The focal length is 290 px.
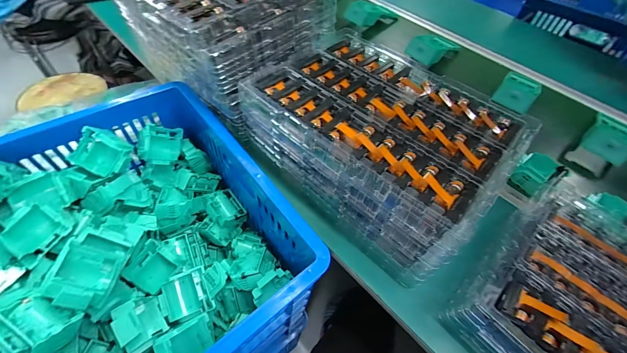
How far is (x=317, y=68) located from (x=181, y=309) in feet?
1.543

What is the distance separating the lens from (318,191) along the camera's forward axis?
0.451 metres

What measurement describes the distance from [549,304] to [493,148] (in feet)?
0.661

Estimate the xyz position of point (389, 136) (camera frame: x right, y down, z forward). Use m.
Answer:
(0.106, -0.056, 0.399)

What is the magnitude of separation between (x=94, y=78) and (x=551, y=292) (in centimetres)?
154.4

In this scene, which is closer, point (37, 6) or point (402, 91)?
point (402, 91)

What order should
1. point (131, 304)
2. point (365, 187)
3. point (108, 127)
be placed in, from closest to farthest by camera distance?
point (365, 187)
point (131, 304)
point (108, 127)

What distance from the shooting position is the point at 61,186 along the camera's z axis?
0.474 m

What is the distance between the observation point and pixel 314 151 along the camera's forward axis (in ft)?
1.306

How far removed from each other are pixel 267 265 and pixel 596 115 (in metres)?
0.954

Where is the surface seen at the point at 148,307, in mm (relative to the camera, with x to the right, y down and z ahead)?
(-263, 209, 454)

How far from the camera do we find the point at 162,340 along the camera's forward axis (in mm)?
390

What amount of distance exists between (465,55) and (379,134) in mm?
861

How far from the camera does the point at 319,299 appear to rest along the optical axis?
109.4 centimetres

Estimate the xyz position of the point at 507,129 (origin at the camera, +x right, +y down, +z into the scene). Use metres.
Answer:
(0.295, -0.071, 0.433)

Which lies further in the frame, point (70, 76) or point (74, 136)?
point (70, 76)

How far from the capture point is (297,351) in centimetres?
102.7

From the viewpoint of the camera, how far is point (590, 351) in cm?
30.5

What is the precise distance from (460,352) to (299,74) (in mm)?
466

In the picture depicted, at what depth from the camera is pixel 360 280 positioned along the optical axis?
1.406 feet

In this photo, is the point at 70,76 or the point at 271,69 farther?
the point at 70,76

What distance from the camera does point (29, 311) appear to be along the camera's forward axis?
14.14 inches

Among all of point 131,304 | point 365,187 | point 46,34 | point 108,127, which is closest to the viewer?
point 365,187
